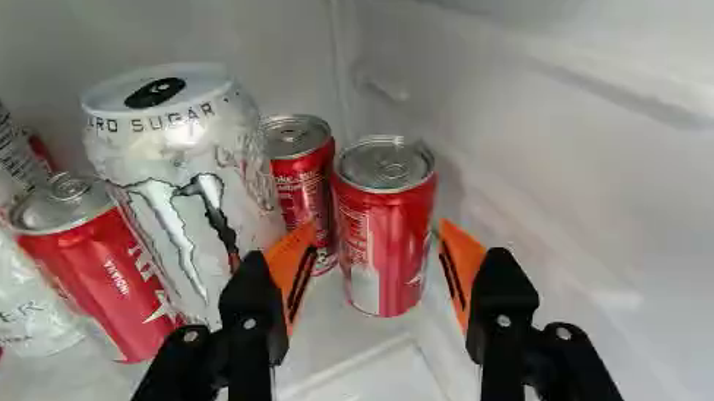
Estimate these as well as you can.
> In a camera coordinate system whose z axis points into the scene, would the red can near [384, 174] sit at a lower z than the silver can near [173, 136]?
No
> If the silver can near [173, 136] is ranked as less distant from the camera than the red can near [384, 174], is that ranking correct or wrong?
Correct
